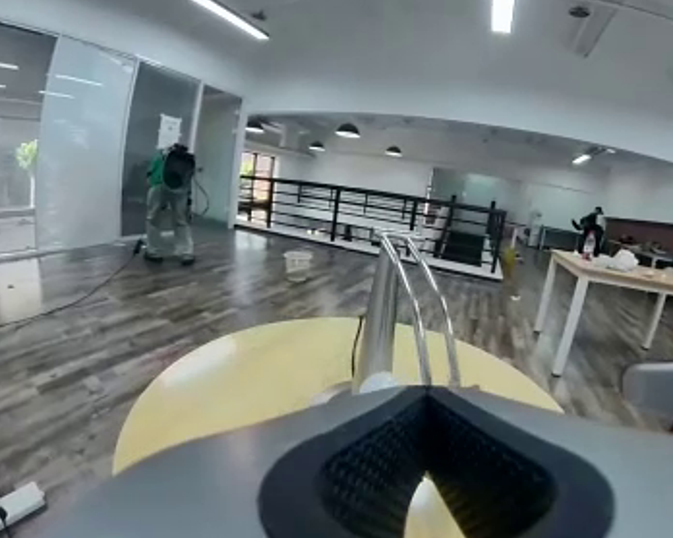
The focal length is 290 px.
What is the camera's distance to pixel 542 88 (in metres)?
2.79

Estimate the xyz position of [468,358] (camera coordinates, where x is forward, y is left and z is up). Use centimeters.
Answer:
(51.9, -24.8, -18.2)

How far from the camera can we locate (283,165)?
6176 millimetres

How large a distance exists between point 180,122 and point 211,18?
1729mm

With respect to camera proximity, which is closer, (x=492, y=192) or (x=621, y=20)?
(x=621, y=20)

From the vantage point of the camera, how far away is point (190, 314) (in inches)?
85.29

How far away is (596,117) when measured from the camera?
8.225 feet

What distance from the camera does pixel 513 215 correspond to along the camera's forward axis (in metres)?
4.86

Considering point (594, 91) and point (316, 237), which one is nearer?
point (594, 91)

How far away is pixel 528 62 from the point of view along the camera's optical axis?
276.9cm

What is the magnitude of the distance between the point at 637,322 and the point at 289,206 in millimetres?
5885

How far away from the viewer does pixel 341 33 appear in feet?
12.97

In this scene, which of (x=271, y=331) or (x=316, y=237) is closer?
(x=271, y=331)

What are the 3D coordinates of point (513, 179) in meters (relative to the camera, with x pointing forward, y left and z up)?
(4.624, -3.265, 1.698)

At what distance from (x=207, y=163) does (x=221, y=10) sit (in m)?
2.82

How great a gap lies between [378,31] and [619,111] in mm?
3765

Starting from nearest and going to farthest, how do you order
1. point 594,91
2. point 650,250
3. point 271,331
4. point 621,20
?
point 271,331 < point 621,20 < point 594,91 < point 650,250

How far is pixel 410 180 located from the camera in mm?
5609

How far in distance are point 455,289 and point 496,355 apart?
143.6 cm

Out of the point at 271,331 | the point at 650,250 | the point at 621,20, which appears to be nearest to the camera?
the point at 271,331

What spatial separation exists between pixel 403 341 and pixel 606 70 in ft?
15.12

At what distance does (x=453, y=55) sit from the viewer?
325.3 cm

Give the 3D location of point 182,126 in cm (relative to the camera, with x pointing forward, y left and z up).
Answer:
(435.2, 254.8, 215.5)
